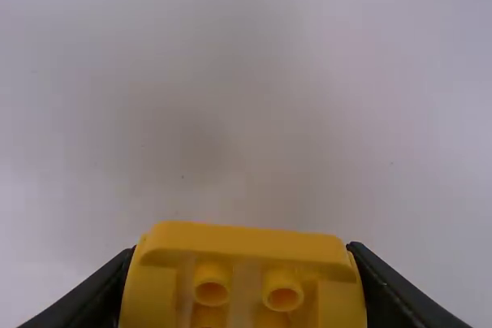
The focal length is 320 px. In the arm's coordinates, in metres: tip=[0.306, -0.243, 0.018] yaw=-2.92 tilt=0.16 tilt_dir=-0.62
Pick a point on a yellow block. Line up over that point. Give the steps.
Yellow block: pixel (244, 239)
Where the gripper would land: (240, 264)
Offset right in the image ≈ 0.003 m
Offset up in the image ≈ 0.016 m
Image right, in the arm's axes = (cos(yaw), sin(yaw)) = (cos(-2.92), sin(-2.92)) = (-0.976, -0.220)
Image up, in the arm's axes = (-sin(yaw), cos(yaw)) = (0.220, -0.976)
Move = offset right × image right + offset up × image up = 0.003 × (-0.976, -0.220) + 0.016 × (0.220, -0.976) = (0.001, -0.016) m
Goal = tip + move = (0.306, -0.243) + (0.001, -0.016) = (0.307, -0.259) m
Distance to move = √(0.001² + (-0.016)²) = 0.016 m
Lined up before moving (within 0.02 m)? 0.016 < 0.02, so yes
